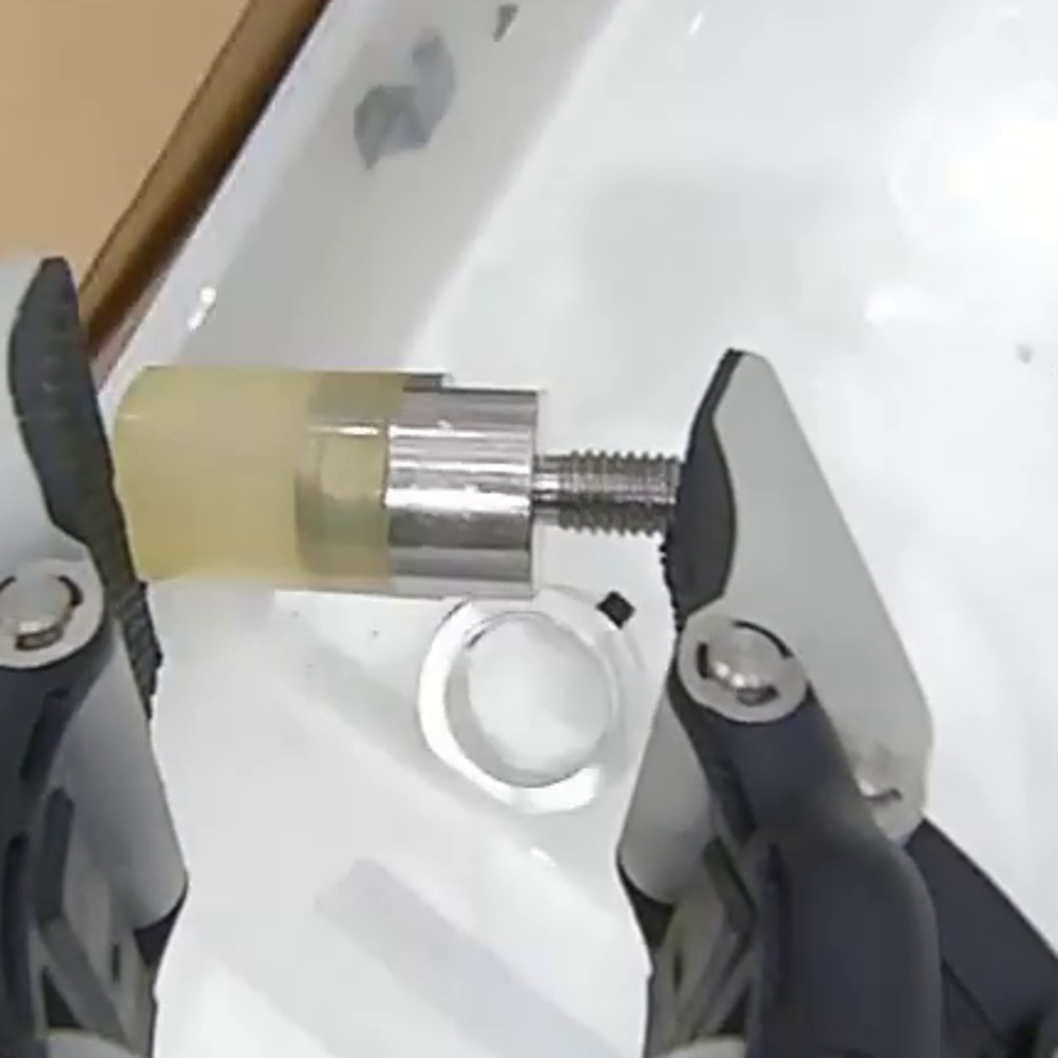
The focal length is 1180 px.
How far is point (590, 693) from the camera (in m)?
0.263
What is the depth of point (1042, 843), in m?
0.237
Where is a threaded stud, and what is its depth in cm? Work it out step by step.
Position in the image: (239, 499)
Opposite edges: (390, 595), (397, 372)
Size in the image = sqrt((397 - 390)^2 + (595 - 372)^2) = 223 px
Real size: about 2.5 cm
Depth = focal length * real size / size in the image = 1180 * 2.5 / 223 = 13.2 cm
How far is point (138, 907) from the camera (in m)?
0.093
